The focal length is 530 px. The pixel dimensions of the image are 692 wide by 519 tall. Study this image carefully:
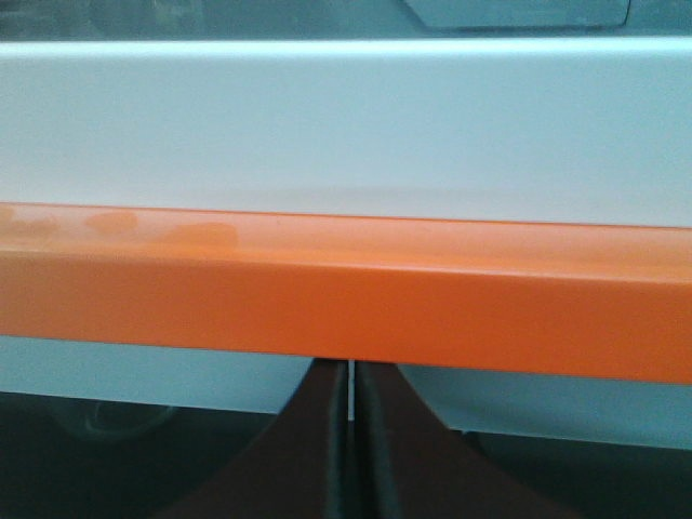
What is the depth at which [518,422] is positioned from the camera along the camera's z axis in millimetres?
152

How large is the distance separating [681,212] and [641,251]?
17mm

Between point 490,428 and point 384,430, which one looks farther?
point 490,428

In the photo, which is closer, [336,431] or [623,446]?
[336,431]

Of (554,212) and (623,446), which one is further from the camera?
(623,446)

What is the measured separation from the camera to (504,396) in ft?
0.494

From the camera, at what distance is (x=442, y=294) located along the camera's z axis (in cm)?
9.3

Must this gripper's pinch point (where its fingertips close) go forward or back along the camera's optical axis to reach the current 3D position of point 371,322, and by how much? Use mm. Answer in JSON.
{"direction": "back", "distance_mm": 24}

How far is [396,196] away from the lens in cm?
11.4

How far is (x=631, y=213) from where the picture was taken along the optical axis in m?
0.108

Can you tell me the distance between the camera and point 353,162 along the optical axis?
0.111 metres

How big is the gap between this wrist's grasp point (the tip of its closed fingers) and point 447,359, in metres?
0.031

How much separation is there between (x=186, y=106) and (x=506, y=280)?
7.3 centimetres

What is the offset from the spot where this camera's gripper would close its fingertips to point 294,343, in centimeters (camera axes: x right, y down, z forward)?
(-1.0, -1.1, -2.1)

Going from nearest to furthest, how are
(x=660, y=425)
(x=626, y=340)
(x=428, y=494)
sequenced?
1. (x=428, y=494)
2. (x=626, y=340)
3. (x=660, y=425)

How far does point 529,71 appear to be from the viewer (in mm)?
97

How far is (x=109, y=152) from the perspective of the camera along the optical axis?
0.120 meters

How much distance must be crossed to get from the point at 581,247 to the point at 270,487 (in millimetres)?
68

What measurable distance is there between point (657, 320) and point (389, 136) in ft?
0.190

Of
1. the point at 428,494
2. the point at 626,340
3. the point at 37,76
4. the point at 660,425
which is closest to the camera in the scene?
the point at 428,494

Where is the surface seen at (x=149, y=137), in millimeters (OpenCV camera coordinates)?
(-43, -22, 117)

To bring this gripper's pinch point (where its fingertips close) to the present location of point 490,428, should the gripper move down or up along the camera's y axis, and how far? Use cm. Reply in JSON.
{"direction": "down", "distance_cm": 2.5}

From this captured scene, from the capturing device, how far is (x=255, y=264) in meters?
0.095

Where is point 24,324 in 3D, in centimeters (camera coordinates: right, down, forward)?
(-6.3, 1.7, 10.5)

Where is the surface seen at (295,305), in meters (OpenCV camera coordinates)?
(-0.009, 0.012, 0.097)

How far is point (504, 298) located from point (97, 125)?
9.2 centimetres

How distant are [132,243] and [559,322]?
78mm
